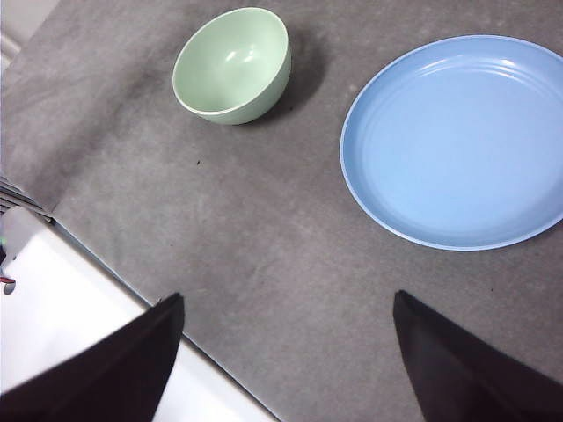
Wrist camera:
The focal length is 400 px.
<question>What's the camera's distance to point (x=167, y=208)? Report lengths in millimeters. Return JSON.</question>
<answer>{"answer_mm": 444}</answer>
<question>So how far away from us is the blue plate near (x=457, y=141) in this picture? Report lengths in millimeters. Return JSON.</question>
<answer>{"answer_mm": 352}</answer>
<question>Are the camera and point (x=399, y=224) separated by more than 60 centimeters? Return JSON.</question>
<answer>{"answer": false}</answer>
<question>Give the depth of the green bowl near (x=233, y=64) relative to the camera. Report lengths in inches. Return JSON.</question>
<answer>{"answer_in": 18.7}</answer>
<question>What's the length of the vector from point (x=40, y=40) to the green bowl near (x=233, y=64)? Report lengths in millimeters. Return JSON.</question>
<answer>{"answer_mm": 430}</answer>
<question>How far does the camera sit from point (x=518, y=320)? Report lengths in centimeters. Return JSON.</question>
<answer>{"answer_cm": 28.9}</answer>
